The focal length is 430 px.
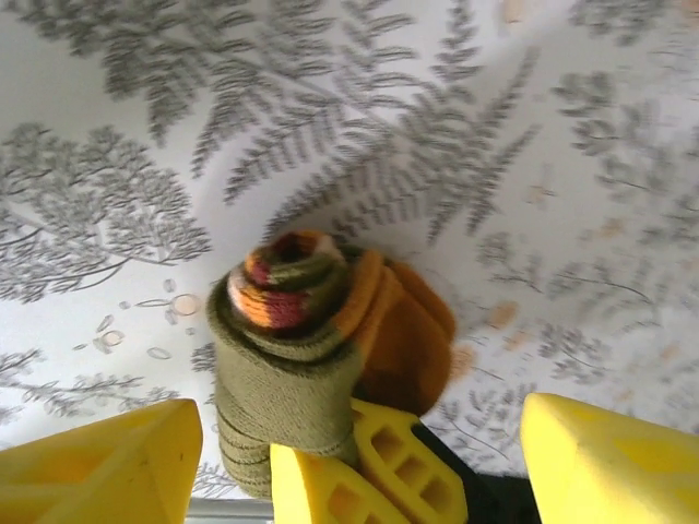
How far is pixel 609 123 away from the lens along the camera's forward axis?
0.17 m

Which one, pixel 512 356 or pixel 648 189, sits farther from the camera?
pixel 512 356

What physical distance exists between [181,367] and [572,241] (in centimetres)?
18.5

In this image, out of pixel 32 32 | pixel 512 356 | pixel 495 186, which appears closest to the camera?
pixel 32 32

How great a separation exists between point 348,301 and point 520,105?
0.317 feet

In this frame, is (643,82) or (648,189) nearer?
(643,82)

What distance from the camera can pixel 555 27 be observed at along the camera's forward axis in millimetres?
142

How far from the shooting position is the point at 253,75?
0.12 m

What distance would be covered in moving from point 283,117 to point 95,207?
0.06 metres

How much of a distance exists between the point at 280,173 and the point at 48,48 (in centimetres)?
6.3

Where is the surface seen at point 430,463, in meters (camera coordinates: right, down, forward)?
(0.027, 0.071, 0.149)

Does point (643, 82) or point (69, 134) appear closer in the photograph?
point (69, 134)

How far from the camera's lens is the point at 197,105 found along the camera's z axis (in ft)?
0.38

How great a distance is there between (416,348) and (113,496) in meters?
0.12

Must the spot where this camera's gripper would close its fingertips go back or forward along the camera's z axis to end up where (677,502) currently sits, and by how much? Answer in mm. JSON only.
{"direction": "back", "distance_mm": 38}

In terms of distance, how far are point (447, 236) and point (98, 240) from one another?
12.3cm

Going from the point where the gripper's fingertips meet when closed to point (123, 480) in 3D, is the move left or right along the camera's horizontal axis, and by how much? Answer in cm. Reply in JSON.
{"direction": "left", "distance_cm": 3.8}

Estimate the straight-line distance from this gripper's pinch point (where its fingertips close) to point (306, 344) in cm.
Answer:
2.8

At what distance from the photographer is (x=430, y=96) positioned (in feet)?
0.46

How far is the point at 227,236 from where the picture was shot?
0.14m

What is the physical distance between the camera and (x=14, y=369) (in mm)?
134

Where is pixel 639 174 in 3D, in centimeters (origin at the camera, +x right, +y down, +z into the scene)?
(13.5, -4.2, 19.9)

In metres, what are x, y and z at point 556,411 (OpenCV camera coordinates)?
(0.039, 0.028, 0.080)

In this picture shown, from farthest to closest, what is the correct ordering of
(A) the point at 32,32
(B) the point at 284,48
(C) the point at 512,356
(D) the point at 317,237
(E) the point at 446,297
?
1. (C) the point at 512,356
2. (E) the point at 446,297
3. (D) the point at 317,237
4. (B) the point at 284,48
5. (A) the point at 32,32

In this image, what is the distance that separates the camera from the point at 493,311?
211 millimetres

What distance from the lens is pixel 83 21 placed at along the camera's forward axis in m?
0.10

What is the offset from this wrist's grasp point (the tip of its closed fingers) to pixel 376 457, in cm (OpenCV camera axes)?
(0.6, 3.3, 5.2)
